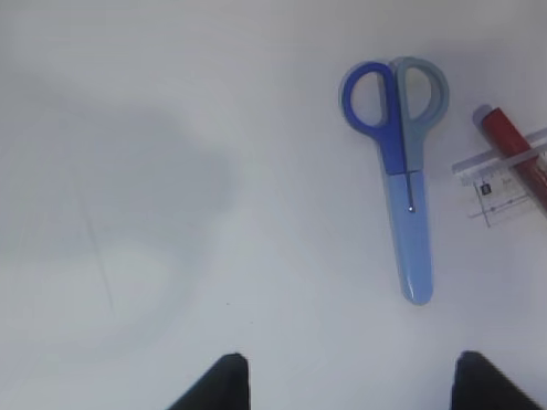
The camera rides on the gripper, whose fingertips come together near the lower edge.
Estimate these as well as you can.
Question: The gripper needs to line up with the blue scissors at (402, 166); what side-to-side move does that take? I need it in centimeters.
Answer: Right by 2.7cm.

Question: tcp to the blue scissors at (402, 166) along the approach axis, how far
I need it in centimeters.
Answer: Approx. 16.4cm.

